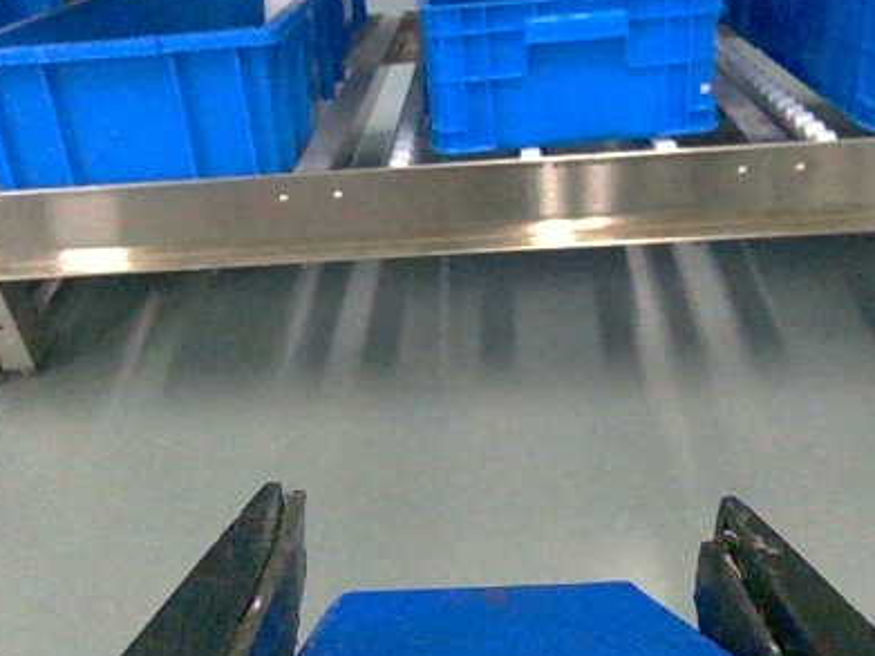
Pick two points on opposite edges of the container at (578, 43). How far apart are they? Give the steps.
Physical size ≈ 30.4 cm
Endpoints: (426, 56), (714, 33)
Size in the image = √((714 − 426)² + (56 − 33)²) = 289 px
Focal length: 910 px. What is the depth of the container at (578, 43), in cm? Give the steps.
Depth = focal length × physical size ÷ size in the image = 910 × 30.4 ÷ 289 = 95.7 cm
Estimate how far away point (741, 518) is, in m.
0.132
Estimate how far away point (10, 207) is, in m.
0.976
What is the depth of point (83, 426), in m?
1.224
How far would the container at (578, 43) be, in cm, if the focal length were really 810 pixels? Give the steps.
Depth = focal length × physical size ÷ size in the image = 810 × 30.4 ÷ 289 = 85.2 cm
